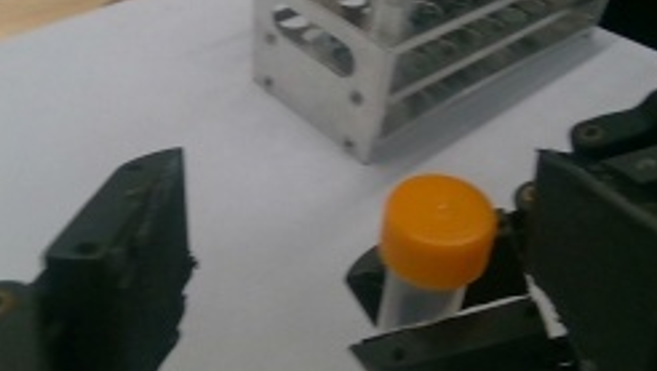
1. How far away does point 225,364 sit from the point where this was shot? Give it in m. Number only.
0.226
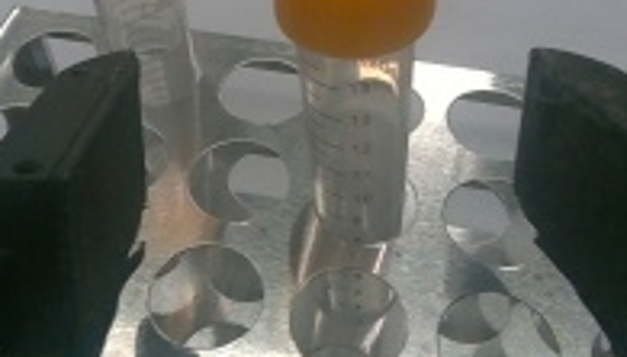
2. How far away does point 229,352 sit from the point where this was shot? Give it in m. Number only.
0.110
